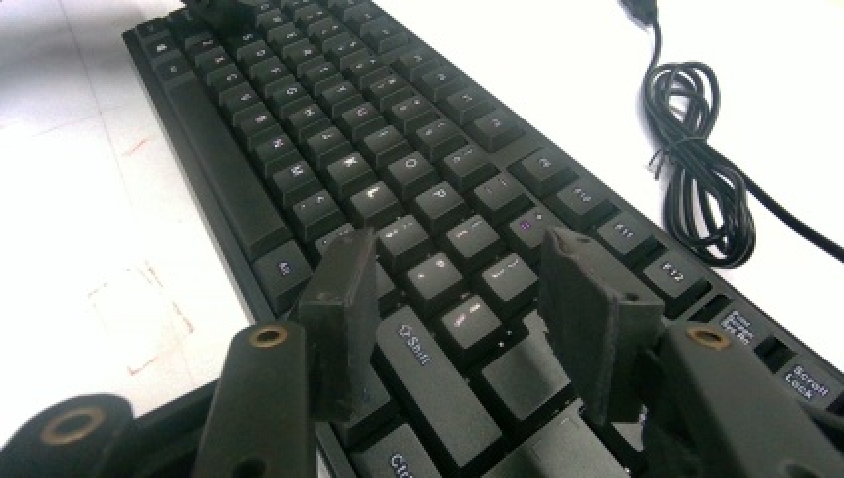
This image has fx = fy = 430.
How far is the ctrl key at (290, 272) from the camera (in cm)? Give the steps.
Real size: about 1.6 cm
Opposite edges: (263, 289), (308, 263)
Size in the image = sqrt((308 - 263)^2 + (289 - 263)^2) = 52 px
Depth = focal length * real size / size in the image = 430 * 1.6 / 52 = 13.2 cm
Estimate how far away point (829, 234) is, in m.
0.167
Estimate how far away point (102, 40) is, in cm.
26.4
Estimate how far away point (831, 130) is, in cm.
20.0
